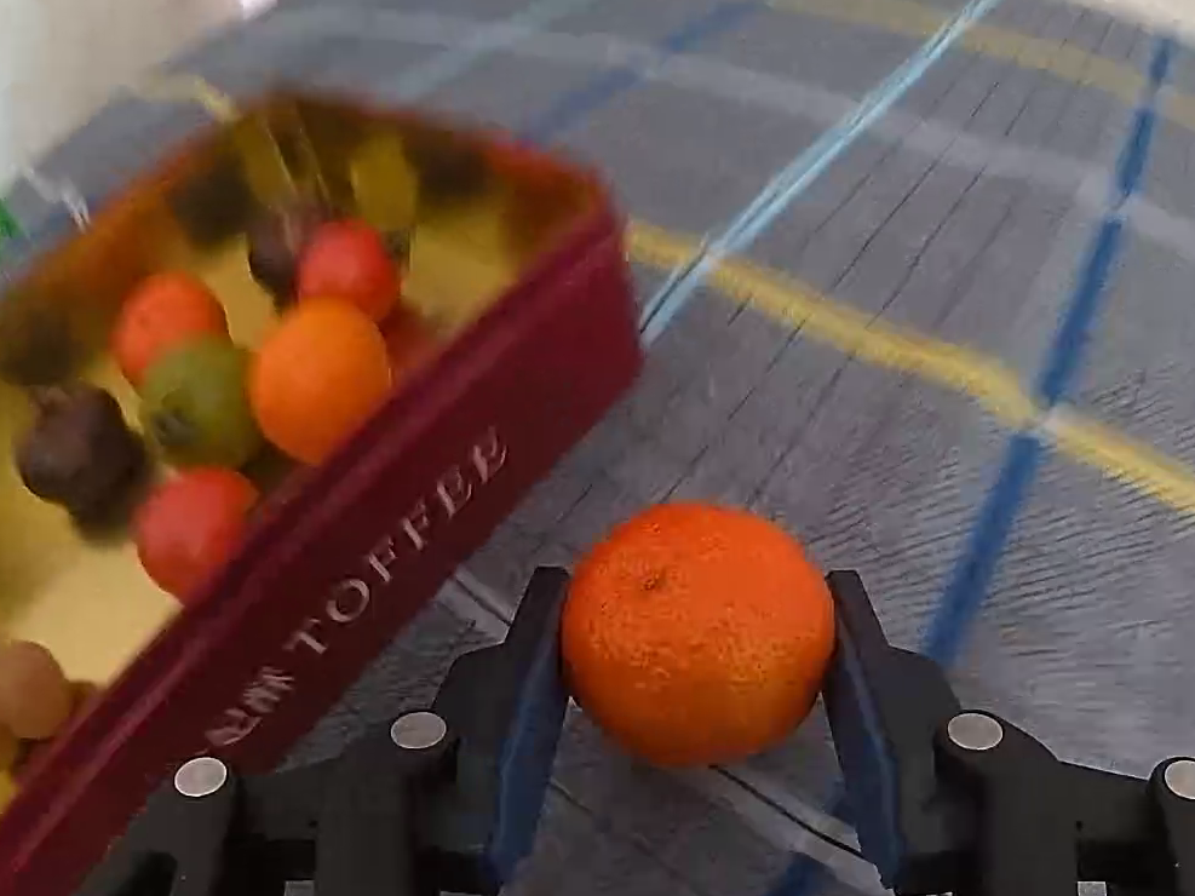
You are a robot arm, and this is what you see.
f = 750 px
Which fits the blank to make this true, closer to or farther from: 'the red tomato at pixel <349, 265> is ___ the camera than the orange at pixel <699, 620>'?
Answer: farther from
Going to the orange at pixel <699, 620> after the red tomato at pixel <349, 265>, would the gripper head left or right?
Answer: right
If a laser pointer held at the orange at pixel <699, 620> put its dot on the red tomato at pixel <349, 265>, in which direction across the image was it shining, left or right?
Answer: left
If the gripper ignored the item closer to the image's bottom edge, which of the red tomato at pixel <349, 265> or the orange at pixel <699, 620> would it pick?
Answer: the red tomato
